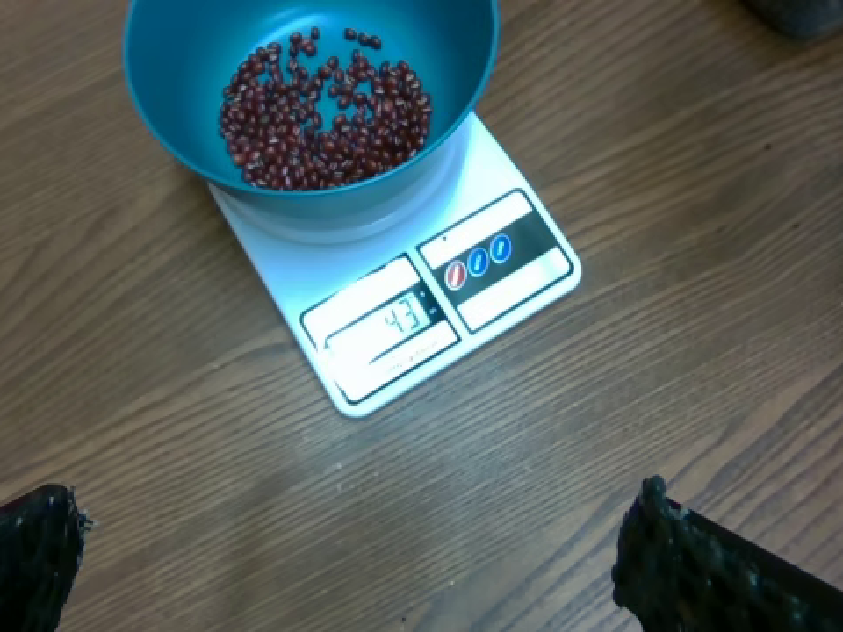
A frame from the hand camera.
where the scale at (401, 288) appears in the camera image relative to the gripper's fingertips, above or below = above
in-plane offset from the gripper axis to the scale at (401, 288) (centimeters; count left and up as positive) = (-2, -5)
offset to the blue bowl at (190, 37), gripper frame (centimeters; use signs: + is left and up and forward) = (9, 7, 25)
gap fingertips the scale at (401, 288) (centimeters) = 22
